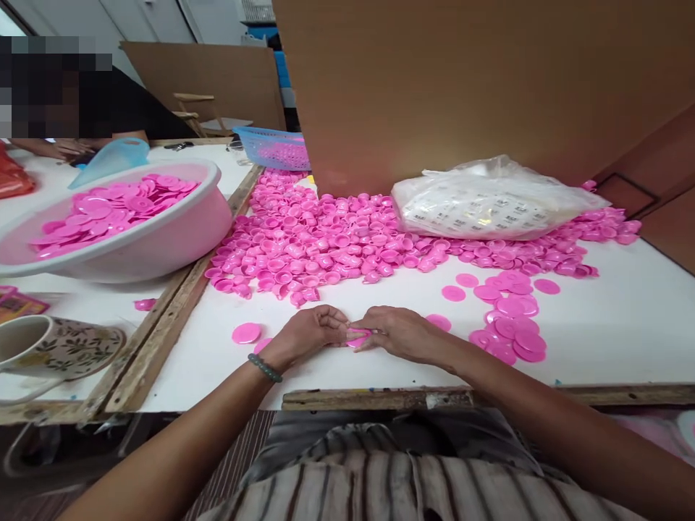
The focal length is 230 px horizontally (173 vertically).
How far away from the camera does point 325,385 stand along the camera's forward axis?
11.87 inches

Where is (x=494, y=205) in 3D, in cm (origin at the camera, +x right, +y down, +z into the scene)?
(24.3, -12.1, 37.1)

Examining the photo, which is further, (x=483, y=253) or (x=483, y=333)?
(x=483, y=253)

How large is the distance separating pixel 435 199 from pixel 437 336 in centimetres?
28.9

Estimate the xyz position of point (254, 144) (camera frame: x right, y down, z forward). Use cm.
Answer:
(-25.8, -43.0, 63.7)

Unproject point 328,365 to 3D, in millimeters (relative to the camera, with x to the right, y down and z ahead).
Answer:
(-26, 191, 311)

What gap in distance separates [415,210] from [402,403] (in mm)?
366

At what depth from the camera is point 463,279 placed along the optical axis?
0.417 m

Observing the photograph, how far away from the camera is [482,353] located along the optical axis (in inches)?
9.32

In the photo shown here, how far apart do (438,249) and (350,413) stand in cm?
39.0

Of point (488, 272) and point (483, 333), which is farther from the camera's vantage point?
point (488, 272)

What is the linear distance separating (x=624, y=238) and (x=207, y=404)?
0.818 meters

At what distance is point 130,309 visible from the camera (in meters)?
0.401

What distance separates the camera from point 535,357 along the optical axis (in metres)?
0.314

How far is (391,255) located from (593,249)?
41.7cm

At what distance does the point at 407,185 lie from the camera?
445mm

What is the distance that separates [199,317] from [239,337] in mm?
94

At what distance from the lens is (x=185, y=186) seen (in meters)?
0.517

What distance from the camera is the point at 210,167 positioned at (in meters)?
0.410

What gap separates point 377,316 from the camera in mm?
291

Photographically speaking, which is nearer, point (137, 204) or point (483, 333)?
point (483, 333)
